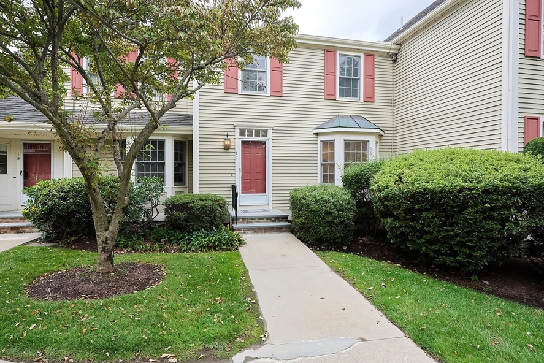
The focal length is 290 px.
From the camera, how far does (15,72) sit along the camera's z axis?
14.0 feet

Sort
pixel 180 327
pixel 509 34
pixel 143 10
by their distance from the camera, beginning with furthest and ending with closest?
1. pixel 509 34
2. pixel 143 10
3. pixel 180 327

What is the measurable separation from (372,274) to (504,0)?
696 centimetres

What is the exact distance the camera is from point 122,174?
4108 mm

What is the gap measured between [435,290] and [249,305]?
2.57 metres

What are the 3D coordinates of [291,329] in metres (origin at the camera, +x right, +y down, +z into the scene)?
(0.21, 1.58, 3.01)

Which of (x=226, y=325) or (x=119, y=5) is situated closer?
(x=226, y=325)

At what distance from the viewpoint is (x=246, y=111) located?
8.87 meters

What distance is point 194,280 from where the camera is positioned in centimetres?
407

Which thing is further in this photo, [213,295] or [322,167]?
[322,167]

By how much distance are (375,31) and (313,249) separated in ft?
116

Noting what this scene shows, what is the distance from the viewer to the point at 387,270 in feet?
15.5

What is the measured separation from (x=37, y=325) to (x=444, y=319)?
429cm

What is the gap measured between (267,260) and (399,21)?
1415cm

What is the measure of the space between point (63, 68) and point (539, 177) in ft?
38.0

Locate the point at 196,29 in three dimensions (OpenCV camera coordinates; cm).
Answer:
(-104, -209, 395)

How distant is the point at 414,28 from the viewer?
9038 mm

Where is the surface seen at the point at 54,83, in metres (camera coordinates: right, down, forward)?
(-3.02, -1.36, 3.91)

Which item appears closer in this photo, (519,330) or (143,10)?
(519,330)

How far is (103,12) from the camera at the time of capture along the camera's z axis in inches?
148

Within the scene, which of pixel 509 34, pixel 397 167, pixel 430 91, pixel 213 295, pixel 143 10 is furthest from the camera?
pixel 430 91

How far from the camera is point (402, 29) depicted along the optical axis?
11123 mm

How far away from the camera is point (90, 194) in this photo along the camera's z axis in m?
3.93
